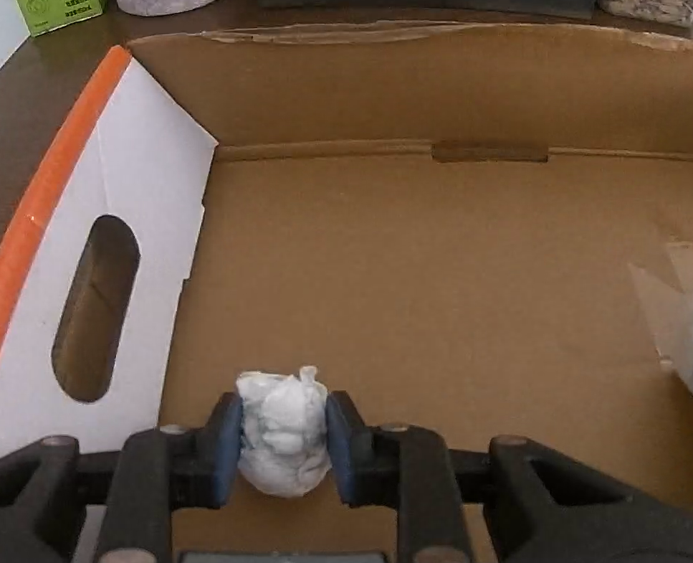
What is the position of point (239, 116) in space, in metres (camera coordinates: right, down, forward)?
(-0.049, -0.076, 0.235)

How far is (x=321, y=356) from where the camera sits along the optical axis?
188mm

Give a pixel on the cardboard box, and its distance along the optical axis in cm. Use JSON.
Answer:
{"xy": [434, 254], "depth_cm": 21.4}

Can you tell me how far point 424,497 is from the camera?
79 mm

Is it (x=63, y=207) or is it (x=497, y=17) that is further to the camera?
(x=497, y=17)

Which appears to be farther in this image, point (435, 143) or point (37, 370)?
point (435, 143)

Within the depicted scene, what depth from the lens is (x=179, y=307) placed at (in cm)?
20.2

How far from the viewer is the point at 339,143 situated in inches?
9.77

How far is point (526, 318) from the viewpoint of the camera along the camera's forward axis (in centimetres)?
19.5

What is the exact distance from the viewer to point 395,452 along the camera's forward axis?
0.103 meters

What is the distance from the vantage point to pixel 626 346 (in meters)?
0.185

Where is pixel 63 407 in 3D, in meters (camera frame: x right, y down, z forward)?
(-0.080, 0.037, 0.135)

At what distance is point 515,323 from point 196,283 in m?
0.125

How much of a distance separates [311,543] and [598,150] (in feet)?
0.730

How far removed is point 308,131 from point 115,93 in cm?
9.2

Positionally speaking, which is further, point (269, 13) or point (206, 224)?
point (269, 13)

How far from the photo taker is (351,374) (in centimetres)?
18.4

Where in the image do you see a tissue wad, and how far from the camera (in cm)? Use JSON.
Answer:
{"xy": [284, 440], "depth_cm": 13.4}

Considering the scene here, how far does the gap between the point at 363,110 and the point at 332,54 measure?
32mm
